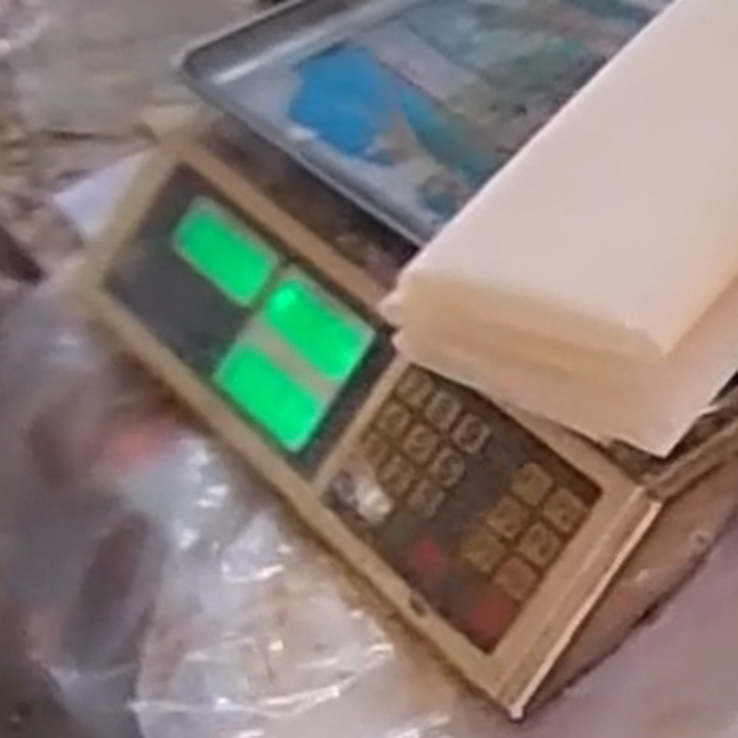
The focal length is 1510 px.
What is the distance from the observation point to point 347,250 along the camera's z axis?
26.11 inches

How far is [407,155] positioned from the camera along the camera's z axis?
0.666 metres

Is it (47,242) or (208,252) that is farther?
(47,242)

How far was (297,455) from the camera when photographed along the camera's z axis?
643 mm

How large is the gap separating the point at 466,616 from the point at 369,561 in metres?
0.052

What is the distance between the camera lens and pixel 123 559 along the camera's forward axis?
2.185 ft

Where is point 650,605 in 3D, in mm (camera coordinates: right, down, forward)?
(109, 92, 583)

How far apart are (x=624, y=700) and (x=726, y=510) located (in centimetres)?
8.2

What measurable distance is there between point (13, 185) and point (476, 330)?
44.9cm

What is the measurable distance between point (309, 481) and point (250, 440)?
4.0cm

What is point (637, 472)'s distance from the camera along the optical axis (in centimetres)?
54.8

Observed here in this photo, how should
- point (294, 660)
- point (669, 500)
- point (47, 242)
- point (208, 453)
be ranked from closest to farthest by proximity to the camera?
point (669, 500) → point (294, 660) → point (208, 453) → point (47, 242)

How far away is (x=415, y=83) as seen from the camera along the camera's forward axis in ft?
2.360

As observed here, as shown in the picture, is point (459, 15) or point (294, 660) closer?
point (294, 660)

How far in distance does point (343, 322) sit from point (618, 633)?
0.177 meters

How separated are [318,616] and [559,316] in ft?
0.591

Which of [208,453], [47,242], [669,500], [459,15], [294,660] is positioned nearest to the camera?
[669,500]

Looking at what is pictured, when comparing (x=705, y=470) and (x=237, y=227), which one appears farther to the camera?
(x=237, y=227)

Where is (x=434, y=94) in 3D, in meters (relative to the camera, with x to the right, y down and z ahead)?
(0.031, -0.130, 0.714)

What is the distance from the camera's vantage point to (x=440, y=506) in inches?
23.18

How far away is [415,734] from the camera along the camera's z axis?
22.09 inches

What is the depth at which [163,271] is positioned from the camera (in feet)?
2.398

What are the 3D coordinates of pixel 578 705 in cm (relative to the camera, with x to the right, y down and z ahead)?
(7.9, 12.6, 56.5)
